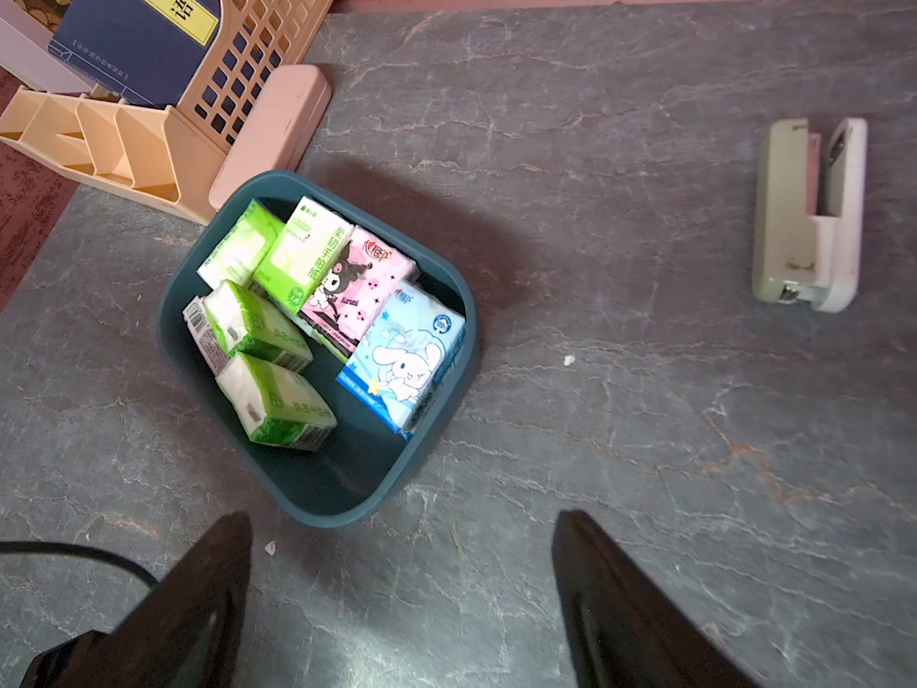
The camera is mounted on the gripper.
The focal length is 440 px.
<question>If the gripper is at the image centre, which way, left or right, must it move in the image to reach the slim pink case at (272, 125)?</question>
<answer>left</answer>
<question>Would lifting the slim pink case at (272, 125) straight up in the picture leave it on the right side of the image?</question>
<answer>no</answer>
